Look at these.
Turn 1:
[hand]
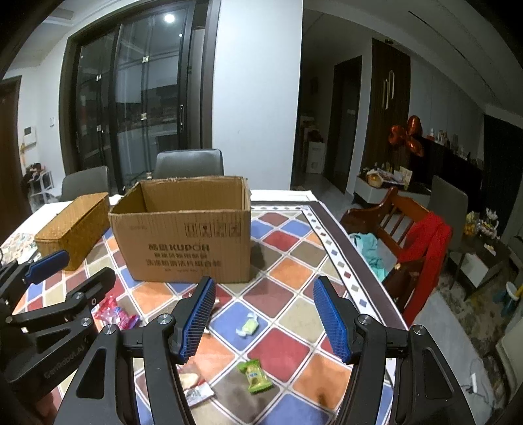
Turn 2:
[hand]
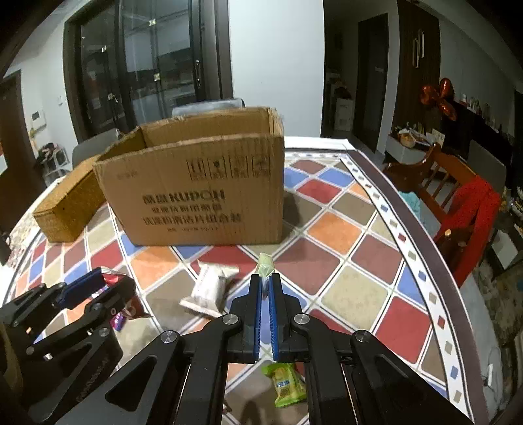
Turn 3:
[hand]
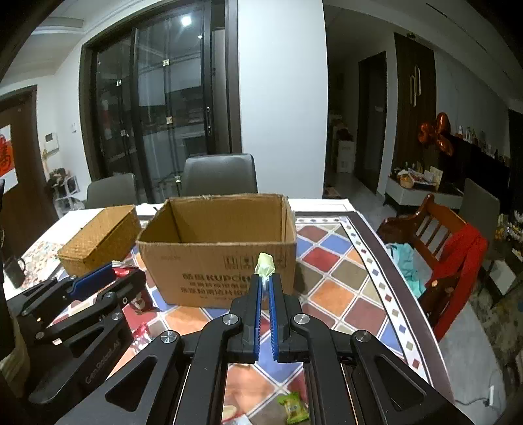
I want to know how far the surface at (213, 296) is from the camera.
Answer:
Around 30.7 cm.
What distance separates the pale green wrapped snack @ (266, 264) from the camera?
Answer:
Around 12.9 cm.
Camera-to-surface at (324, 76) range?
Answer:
Around 103.5 cm.
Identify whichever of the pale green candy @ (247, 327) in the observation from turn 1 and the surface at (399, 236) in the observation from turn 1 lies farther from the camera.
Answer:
The surface at (399, 236) in the observation from turn 1.
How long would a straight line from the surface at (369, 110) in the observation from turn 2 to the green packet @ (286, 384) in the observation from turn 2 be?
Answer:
Around 326.4 cm.
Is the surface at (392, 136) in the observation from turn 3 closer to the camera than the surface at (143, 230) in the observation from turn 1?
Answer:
No.
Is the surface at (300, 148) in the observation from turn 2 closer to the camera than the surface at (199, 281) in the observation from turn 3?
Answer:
No.
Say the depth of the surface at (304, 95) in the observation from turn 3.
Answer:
Around 111.9 cm.
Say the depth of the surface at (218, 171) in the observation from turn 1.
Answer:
Around 94.8 cm.
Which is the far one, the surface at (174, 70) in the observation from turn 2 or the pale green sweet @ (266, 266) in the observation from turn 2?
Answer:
The surface at (174, 70) in the observation from turn 2.
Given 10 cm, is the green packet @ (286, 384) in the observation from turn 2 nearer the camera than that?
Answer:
No.
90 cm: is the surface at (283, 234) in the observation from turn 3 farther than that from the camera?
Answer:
No.
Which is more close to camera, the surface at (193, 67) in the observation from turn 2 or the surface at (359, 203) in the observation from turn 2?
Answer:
The surface at (359, 203) in the observation from turn 2.
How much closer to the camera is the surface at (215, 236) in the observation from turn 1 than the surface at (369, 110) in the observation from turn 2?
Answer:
205.7 cm.
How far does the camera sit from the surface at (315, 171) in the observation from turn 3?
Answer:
Around 140.5 cm.
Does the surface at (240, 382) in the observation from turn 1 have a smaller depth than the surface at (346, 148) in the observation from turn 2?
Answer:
Yes.
